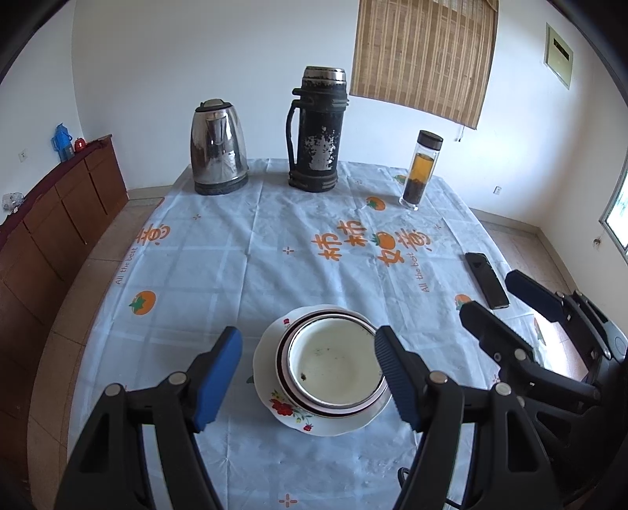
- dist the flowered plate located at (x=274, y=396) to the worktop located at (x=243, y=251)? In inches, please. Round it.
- 11 in
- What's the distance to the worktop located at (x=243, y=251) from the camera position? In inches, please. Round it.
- 18 in
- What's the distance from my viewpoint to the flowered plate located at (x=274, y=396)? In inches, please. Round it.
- 10 in
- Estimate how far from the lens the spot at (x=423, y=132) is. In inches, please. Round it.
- 19 in
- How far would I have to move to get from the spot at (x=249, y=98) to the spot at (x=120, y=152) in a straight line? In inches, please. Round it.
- 55 in
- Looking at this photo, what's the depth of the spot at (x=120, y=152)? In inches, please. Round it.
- 63 in
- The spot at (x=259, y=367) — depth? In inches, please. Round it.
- 11 in
